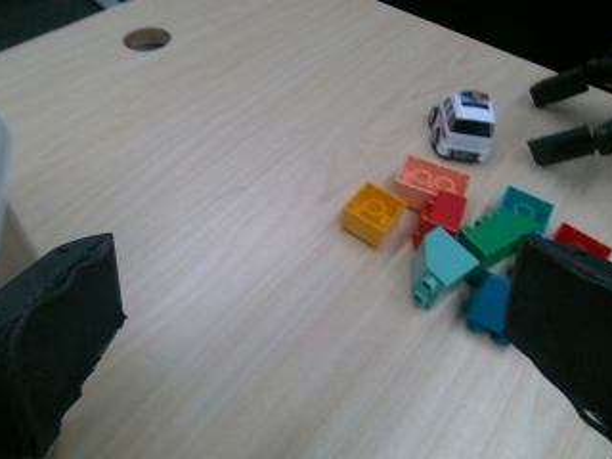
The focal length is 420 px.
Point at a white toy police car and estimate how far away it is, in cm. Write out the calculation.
Location: (461, 117)
Opposite edges: (461, 92), (461, 159)
Span in pixels = 159 - 92 = 67 px
Physical span ≈ 5.2 cm
Distance from the camera = focal length · physical span / span in pixels = 420 · 5.2 / 67 = 32.6 cm
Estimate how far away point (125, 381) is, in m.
0.224
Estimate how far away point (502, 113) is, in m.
0.378
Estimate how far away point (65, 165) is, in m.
0.322
